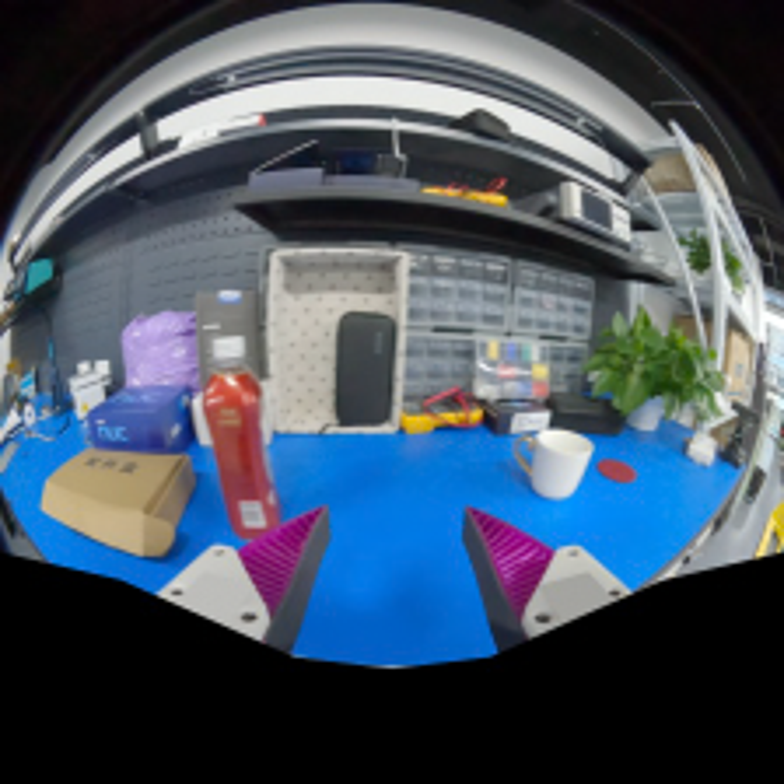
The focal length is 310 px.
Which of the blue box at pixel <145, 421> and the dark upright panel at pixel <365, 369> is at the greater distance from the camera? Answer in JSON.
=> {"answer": "dark upright panel"}
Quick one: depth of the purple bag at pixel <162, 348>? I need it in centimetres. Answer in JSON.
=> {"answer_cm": 50.2}
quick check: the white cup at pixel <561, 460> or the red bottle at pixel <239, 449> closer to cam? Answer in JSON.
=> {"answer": "red bottle"}
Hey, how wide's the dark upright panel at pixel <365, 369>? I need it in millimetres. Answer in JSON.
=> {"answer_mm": 105}
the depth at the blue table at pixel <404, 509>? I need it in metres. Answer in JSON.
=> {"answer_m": 0.378}
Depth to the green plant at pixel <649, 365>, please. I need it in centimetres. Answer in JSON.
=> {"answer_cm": 48.0}
